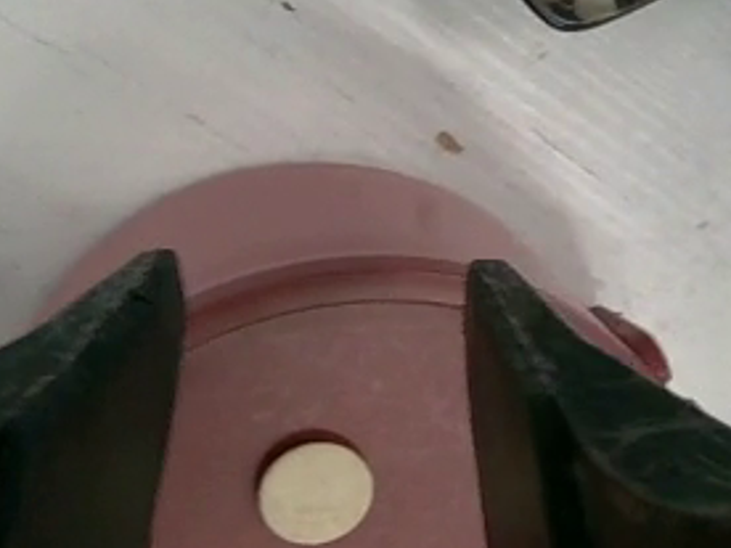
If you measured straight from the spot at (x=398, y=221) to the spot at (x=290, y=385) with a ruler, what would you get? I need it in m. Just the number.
0.059
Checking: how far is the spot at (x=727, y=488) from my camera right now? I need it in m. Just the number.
0.070
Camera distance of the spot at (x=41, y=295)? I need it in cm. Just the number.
23.6
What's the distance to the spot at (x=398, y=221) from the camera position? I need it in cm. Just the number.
23.1
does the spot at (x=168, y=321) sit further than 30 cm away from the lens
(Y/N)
N
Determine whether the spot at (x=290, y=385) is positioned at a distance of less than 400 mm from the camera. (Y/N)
Y
